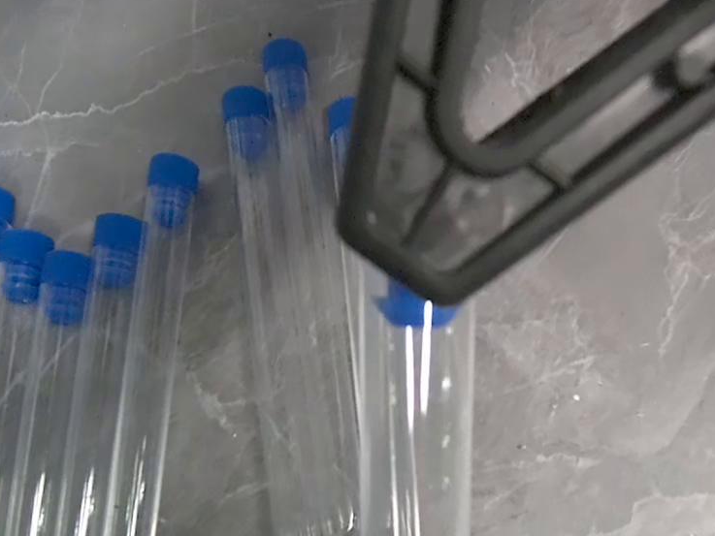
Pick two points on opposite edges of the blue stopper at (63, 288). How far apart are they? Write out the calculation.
True size ≈ 2.3 cm
Edge pixels: (57, 323), (70, 251)
Apparent size = √((70 - 57)² + (323 - 251)²) = 73 px
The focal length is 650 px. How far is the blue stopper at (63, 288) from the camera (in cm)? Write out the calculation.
Distance = focal length · true size / apparent size = 650 · 2.3 / 73 = 20.5 cm
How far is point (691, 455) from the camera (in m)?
0.198
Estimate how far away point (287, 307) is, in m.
0.213
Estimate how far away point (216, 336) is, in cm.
21.1
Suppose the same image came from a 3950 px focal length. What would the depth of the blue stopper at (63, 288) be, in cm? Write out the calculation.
Distance = focal length · true size / apparent size = 3950 · 2.3 / 73 = 124.5 cm
